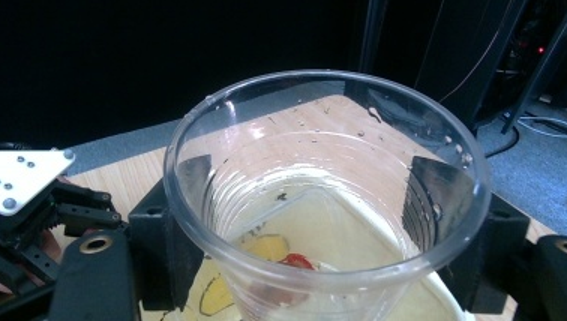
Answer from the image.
Work out how far the point at [525, 192] is from the point at [371, 87].
1) 251 centimetres
2) 154 centimetres
2
Work out how far the tub seen at [428, 317] is from the cup seen at [320, 144].
1) 13 centimetres
2) 48 centimetres
3) 25 centimetres
4) 93 centimetres
1
Guess how far the cup seen at [320, 144] is from the lens.
1) 21 centimetres
2) 45 centimetres
3) 31 centimetres
4) 14 centimetres
4
